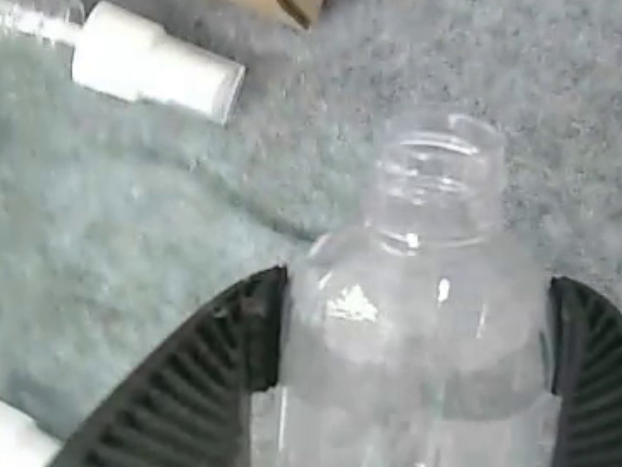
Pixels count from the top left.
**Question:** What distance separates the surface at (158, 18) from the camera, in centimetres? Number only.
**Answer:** 22.3

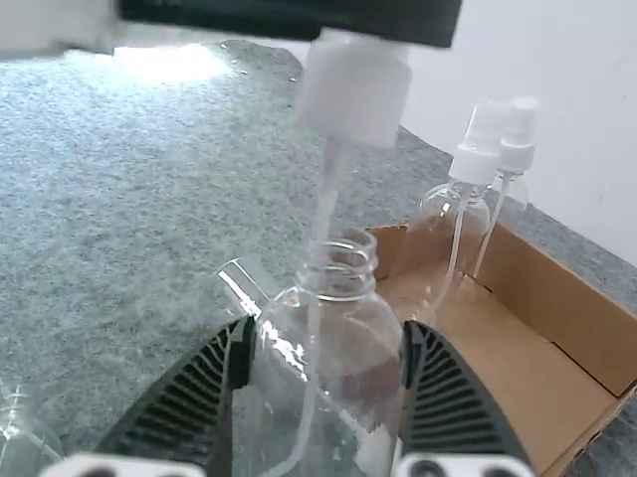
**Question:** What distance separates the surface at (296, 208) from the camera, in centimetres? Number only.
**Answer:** 36.1

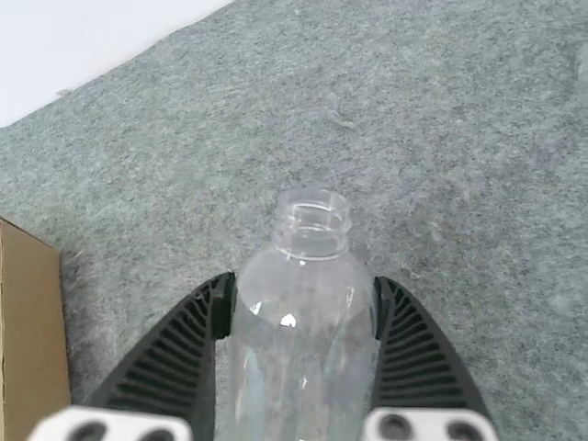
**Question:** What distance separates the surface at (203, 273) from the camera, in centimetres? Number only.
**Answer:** 26.4

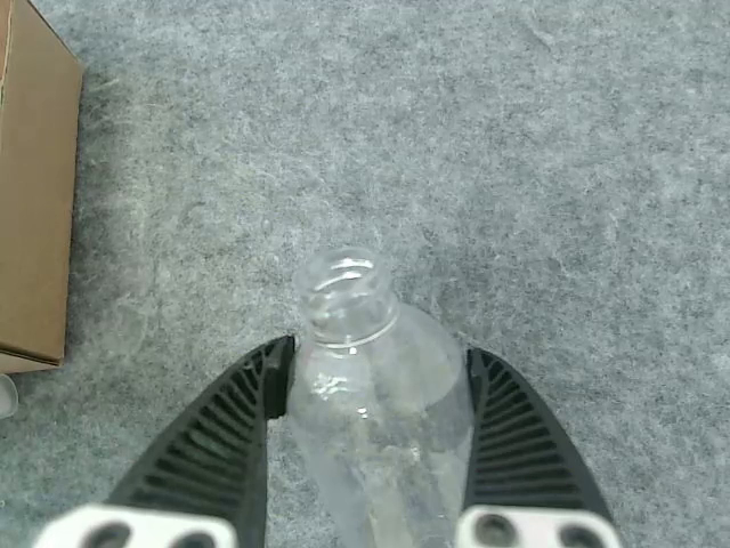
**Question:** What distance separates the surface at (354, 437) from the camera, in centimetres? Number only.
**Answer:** 13.1

